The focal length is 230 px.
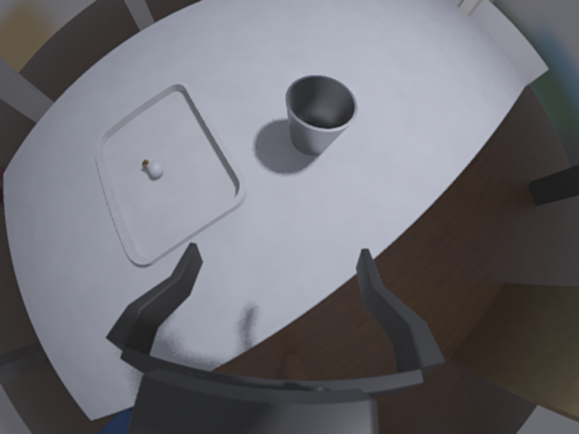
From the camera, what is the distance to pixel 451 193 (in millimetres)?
1163

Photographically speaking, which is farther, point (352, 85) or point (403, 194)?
point (352, 85)

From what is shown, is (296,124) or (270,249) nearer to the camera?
(296,124)

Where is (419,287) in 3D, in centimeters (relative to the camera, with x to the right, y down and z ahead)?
(71.4, 38.6, 106.5)

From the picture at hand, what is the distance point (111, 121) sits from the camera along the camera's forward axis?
289 mm

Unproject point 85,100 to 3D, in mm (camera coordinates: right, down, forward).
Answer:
(-429, -245, 292)

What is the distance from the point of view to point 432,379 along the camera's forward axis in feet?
3.225

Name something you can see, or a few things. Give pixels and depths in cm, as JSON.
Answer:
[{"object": "bulb", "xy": [153, 167], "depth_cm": 25.8}, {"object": "cup", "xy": [318, 111], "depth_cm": 28.0}]

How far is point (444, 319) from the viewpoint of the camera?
1.046 metres

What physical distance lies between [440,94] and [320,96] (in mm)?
298

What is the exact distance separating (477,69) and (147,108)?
0.800 metres

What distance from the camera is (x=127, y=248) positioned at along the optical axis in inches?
9.64

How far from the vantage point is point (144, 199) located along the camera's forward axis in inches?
10.71

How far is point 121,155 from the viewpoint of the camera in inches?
10.97

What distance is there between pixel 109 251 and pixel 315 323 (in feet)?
3.159

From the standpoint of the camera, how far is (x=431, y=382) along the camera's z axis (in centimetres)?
97.9

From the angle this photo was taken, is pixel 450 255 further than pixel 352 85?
Yes

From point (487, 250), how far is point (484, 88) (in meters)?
1.276
